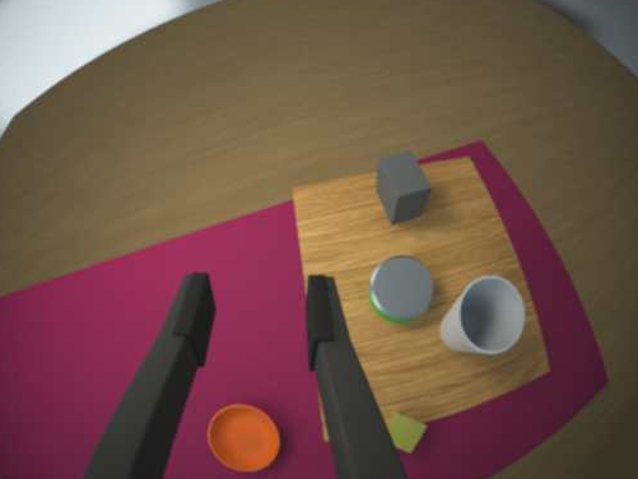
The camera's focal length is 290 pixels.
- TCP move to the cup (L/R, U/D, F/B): 26.4 cm right, 18.4 cm down and 10.1 cm forward
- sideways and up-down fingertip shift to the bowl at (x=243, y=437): 4.5 cm left and 31.7 cm down
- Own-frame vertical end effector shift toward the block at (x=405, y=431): down
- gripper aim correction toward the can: 15.3 cm right and 16.9 cm down
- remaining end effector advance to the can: 15.2 cm
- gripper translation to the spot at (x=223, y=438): 7.3 cm left, 32.1 cm down and 1.6 cm forward
